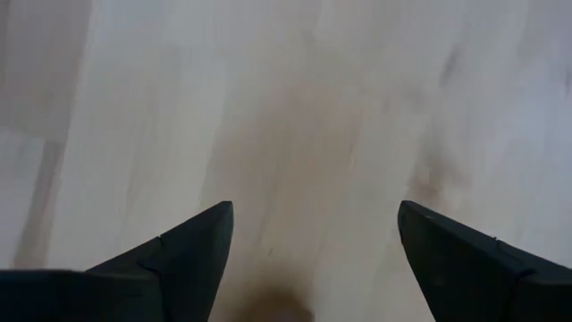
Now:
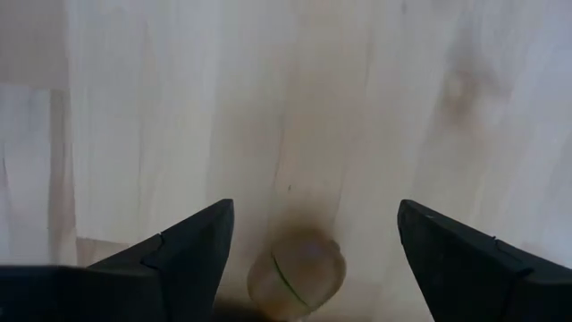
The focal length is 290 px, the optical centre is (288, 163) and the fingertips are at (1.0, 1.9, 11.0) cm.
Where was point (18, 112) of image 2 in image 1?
[7, 157]
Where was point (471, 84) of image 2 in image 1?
[437, 175]
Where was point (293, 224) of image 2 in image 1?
[271, 289]
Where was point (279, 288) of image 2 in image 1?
out of view
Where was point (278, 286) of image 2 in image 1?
out of view
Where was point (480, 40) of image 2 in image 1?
[446, 139]
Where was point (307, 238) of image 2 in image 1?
[284, 304]
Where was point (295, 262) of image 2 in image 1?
out of view
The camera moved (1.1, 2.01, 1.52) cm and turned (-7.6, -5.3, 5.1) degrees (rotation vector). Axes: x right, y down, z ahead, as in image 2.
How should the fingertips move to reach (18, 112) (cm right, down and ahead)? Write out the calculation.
Match in image 1: (7, 157)
Lens distortion: small
With the camera's turn undone = (7, 157) rotated by (7.6, 5.3, -5.1) degrees = (52, 142)
Parallax in x = 52 - 18 = 34 px
Pixels from centre = 52 - 288 = -236 px
Depth = (focal length * move right - pixels from centre * move ahead) / parallax = (290 * 1.1 - (-236) * 1.52) / 34 = (319 - (-358.72)) / 34 = 677.72 / 34 = 19.9 cm
Right of the camera ≈ -18.8 cm
Down from the camera ≈ -3.6 cm
From the fingertips = (right, down, depth) - fingertips = (-18.8, -3.6, 19.9) - (1.0, 1.9, 11.0) = (-19.8, -5.5, 8.9) cm
If I closed now, would that point be between the fingertips? no
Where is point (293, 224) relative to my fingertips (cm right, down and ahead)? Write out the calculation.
Match in image 1: (271, 289)
Lens distortion: small
With the camera's turn undone = (271, 289) rotated by (7.6, 5.3, -5.1) degrees = (307, 245)
Parallax in y = 245 - 224 = 21 px
Pixels from centre = 245 - 163 = 82 px
Depth = (focal length * move down - pixels from centre * move ahead) / parallax = (290 * 2.01 - 82 * 1.52) / 21 = (582.9 - 124.64) / 21 = 458.26 / 21 = 21.8 cm
Right of the camera = (x - centre x) * depth / focal length = (293 - 288) * 21.8 / 290 = 0.4 cm
Down from the camera = (y - centre y) * depth / focal length = (224 - 163) * 21.8 / 290 = 4.6 cm
From the fingertips = (right, down, depth) - fingertips = (0.4, 4.6, 21.8) - (1.0, 1.9, 11.0) = (-0.6, 2.7, 10.8) cm
If I closed now, would that point be between the fingertips? no
